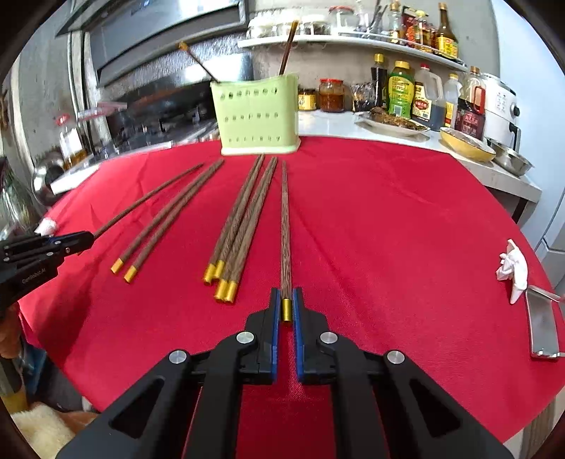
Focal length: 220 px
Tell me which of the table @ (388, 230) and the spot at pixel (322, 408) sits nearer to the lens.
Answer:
The spot at pixel (322, 408) is closer to the camera.
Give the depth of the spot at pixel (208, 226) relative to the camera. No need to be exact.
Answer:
Estimated at 21 cm.
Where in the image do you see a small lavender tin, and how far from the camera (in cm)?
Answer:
I can't find the small lavender tin in this picture.
